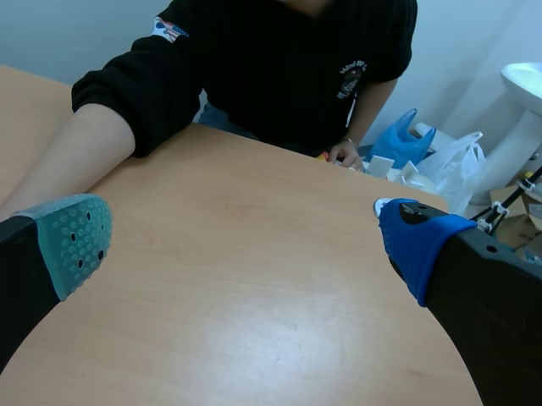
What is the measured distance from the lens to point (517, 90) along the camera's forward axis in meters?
1.61

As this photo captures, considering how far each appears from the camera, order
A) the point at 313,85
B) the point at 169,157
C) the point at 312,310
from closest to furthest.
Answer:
the point at 312,310 < the point at 169,157 < the point at 313,85

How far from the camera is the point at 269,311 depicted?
0.38m

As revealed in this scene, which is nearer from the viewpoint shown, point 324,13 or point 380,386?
point 380,386

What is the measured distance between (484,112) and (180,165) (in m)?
2.32

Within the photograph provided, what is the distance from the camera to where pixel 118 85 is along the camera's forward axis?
17.61 inches

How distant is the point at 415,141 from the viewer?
1.74 m

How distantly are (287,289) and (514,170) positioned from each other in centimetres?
207.6

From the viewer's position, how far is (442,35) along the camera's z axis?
1.71 metres

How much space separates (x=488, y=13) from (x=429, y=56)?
0.35 metres

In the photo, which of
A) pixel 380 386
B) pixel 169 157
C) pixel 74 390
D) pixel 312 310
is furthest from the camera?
pixel 169 157

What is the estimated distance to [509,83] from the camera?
162.7 cm

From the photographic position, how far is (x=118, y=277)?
36.7cm

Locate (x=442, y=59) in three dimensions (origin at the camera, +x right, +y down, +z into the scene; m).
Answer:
(0.927, -0.791, 1.828)

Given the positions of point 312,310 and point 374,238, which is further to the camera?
point 374,238

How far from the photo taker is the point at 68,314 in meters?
0.33

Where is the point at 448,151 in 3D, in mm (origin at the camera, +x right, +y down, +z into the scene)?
(887, -255, 1697)

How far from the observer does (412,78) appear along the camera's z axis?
6.028 feet

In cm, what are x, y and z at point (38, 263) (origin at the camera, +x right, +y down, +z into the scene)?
(-6.2, 1.6, 8.6)

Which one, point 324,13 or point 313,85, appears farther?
point 313,85

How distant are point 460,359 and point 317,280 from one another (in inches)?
7.68

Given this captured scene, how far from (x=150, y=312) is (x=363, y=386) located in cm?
23.9

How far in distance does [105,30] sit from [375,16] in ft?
2.40
